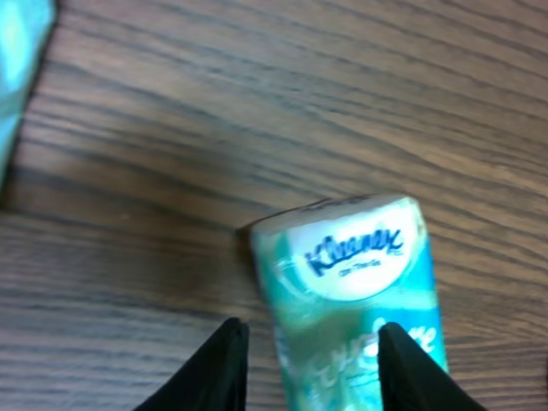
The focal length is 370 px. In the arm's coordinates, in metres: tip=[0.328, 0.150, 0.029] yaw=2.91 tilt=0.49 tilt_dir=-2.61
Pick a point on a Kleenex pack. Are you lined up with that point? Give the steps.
Kleenex pack: pixel (343, 250)
Going straight down, the gripper lands at: (315, 330)
Error right in the image ≈ 0.008 m
Error up in the image ≈ 0.021 m
Image right, in the arm's axes = (cos(yaw), sin(yaw)) = (cos(2.91), sin(2.91)) = (-0.973, 0.230)
Image up, in the arm's axes = (-sin(yaw), cos(yaw)) = (-0.230, -0.973)
Move = error right · image right + error up · image up = 0.008 · (-0.973, 0.230) + 0.021 · (-0.230, -0.973) = (-0.013, -0.019) m
Goal = tip + move = (0.328, 0.150) + (-0.013, -0.019) = (0.315, 0.131) m
Distance to move = √((-0.013)² + (-0.019)²) = 0.023 m
Lined up (within 0.02 m)? 0.023 ≥ 0.02, so no
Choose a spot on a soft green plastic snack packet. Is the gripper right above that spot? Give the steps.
Soft green plastic snack packet: pixel (5, 24)
Going straight down, the gripper lands at: (315, 330)
Error right in the image ≈ -0.070 m
Error up in the image ≈ 0.076 m
Image right, in the arm's axes = (cos(yaw), sin(yaw)) = (cos(2.91), sin(2.91)) = (-0.973, 0.230)
Image up, in the arm's axes = (-sin(yaw), cos(yaw)) = (-0.230, -0.973)
Move = error right · image right + error up · image up = -0.070 · (-0.973, 0.230) + 0.076 · (-0.230, -0.973) = (0.051, -0.090) m
Goal = tip + move = (0.328, 0.150) + (0.051, -0.090) = (0.379, 0.060) m
Distance to move = √(0.051² + (-0.090)²) = 0.103 m
Lined up (within 0.02 m)? 0.103 ≥ 0.02, so no
